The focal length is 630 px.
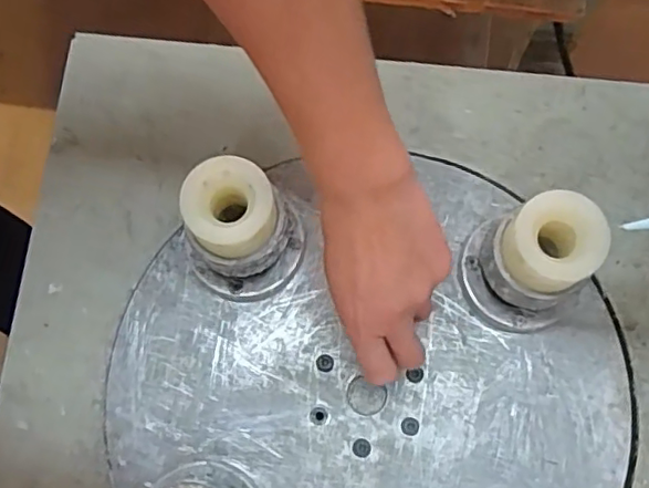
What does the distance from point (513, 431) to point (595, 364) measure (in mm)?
72

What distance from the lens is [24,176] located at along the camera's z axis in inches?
55.55

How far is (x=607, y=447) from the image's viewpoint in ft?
1.32

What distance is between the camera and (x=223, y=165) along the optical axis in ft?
1.19

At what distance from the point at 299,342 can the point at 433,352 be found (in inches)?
3.62

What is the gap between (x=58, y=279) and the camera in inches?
17.26

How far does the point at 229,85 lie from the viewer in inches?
18.74

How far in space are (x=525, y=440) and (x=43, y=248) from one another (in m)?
0.36

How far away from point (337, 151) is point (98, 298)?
219mm

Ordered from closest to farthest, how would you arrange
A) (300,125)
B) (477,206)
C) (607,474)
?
(300,125) < (607,474) < (477,206)

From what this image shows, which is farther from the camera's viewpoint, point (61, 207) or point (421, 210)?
point (61, 207)

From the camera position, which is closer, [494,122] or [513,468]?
[513,468]

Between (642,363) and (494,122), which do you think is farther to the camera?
(494,122)

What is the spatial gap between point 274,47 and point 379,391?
0.784 ft

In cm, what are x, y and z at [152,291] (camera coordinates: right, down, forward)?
(-12.0, 3.4, 43.6)

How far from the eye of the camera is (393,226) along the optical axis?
34.4 cm

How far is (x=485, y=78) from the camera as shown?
1.582ft

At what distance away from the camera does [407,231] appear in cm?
34.7

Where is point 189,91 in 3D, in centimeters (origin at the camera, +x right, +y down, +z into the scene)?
(-10.1, -11.2, 47.9)

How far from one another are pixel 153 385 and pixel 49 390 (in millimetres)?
70

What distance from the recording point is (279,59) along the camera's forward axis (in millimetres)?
280

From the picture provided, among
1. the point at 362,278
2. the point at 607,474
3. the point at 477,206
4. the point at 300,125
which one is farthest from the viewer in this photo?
the point at 477,206

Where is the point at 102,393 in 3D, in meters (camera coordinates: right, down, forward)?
(-0.150, 0.102, 0.416)
